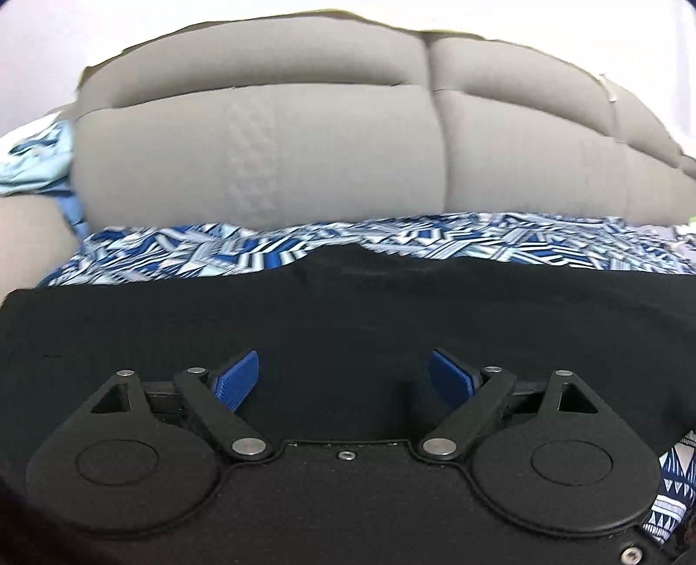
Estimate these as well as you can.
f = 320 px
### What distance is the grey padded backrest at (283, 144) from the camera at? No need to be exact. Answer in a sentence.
The grey padded backrest at (283, 144) appears at a camera distance of 44 cm.

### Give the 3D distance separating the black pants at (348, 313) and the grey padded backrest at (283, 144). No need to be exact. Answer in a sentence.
The segment joining the black pants at (348, 313) and the grey padded backrest at (283, 144) has a length of 32 cm.

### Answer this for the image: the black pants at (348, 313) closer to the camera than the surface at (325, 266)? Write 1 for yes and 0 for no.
1

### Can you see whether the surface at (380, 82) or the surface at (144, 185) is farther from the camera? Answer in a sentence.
Of the surface at (380, 82) and the surface at (144, 185), the one with the larger depth is the surface at (380, 82).

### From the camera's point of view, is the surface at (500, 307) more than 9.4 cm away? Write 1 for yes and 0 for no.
1

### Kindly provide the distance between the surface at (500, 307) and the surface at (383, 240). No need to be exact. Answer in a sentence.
In the real scene, the surface at (500, 307) and the surface at (383, 240) are separated by 18 cm, point to point.

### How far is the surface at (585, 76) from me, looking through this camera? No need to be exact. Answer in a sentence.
The depth of the surface at (585, 76) is 56 cm.

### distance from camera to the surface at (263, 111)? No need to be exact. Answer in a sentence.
Along the camera's viewing axis, the surface at (263, 111) is 43 cm out.

